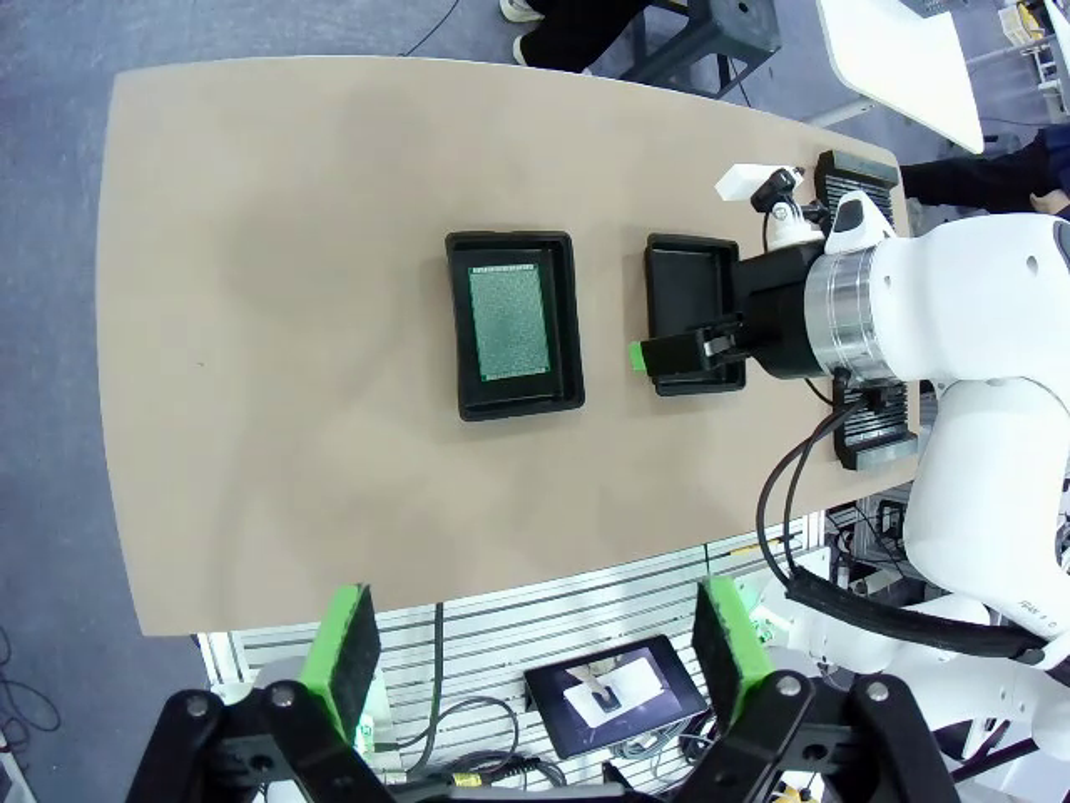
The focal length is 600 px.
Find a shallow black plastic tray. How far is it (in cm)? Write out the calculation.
Pixel: (547, 392)
Endpoints: (457, 327), (577, 318)
Span in pixels = √((577 - 457)² + (327 - 318)²) = 120 px
True span ≈ 12.7 cm
Distance from the camera = focal length × true span / span in pixels = 600 × 12.7 / 120 = 63.5 cm
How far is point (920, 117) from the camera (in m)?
0.940
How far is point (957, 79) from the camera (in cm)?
102.0
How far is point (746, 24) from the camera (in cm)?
133.0
